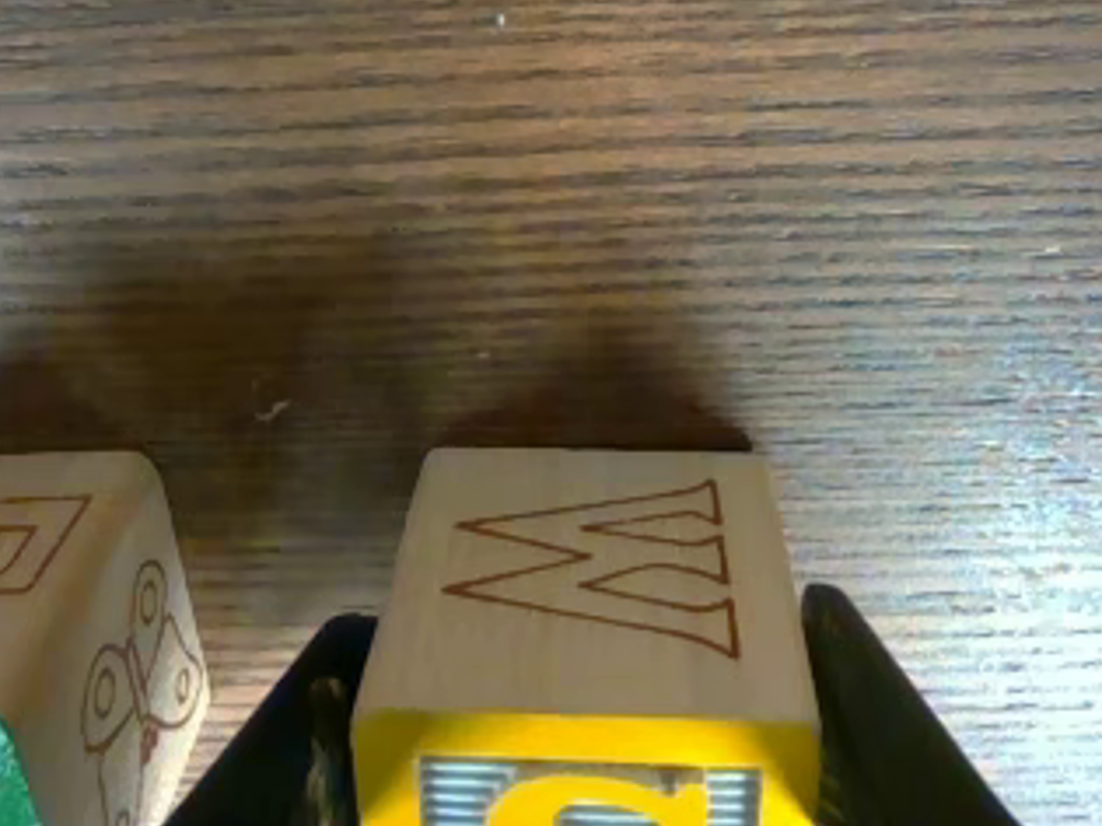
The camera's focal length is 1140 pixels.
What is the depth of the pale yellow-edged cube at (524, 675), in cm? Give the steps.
Actual size ≈ 2.9 cm
Edge pixels: (365, 675), (809, 675)
Apparent size = 809 - 365 = 444 px
Distance = focal length × actual size / apparent size = 1140 × 2.9 / 444 = 7.4 cm
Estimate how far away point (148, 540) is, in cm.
9.7
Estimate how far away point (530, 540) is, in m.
0.087
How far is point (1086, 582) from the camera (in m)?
0.106
